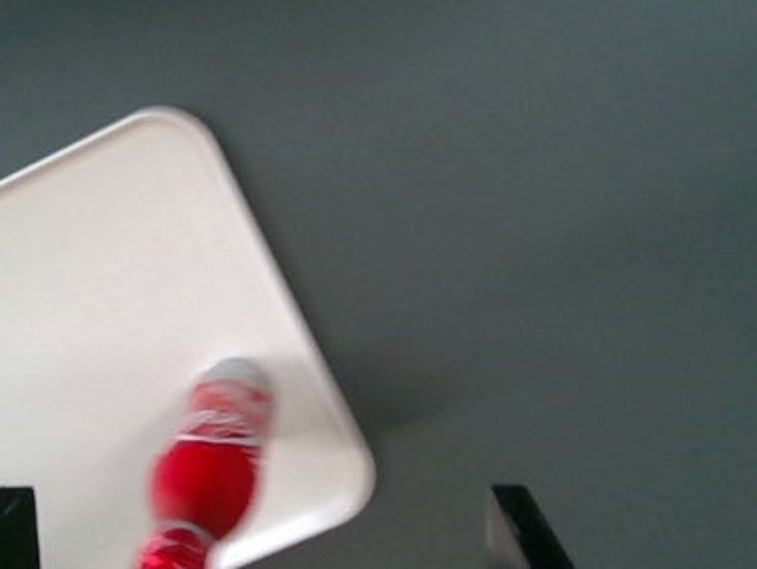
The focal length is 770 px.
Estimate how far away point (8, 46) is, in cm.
42.7
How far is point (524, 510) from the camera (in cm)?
12.3
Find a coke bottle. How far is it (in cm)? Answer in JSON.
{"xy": [203, 474], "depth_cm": 32.1}
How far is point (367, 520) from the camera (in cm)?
45.9
